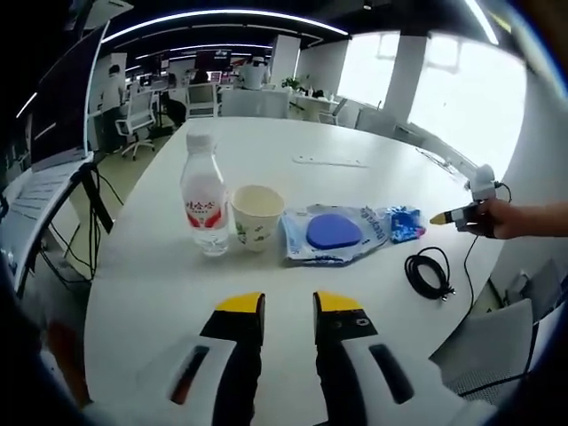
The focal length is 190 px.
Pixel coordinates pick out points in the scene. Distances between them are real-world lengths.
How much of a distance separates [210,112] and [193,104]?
0.990ft

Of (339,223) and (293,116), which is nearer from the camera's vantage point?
(339,223)

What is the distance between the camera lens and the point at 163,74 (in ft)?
6.624

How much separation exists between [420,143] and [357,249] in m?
2.615

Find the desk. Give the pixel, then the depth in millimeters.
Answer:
[293,293], 236 millimeters

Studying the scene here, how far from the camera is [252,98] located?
1.004 meters

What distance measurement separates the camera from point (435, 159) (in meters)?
1.282

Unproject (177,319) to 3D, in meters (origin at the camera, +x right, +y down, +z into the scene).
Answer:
(-0.139, 0.132, 0.172)

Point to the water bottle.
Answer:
(204,206)

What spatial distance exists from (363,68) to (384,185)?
4097mm

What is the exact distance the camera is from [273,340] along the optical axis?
0.181 metres

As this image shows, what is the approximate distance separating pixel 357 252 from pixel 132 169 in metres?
2.608

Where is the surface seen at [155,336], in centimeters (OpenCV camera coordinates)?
(-16.2, 15.1, 14.3)

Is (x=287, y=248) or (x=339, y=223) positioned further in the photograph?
(x=339, y=223)

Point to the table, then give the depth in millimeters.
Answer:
(266, 284), 240 millimeters

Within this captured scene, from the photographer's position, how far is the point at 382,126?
6.522 feet

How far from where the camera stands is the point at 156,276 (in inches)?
8.14

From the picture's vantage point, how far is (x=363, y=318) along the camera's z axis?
0.265 ft

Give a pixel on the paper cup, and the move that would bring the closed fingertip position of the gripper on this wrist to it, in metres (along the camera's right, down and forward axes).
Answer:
(256, 216), offset (-0.039, -0.044, 0.102)

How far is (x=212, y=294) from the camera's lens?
212 mm

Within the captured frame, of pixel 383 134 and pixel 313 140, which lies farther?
pixel 383 134
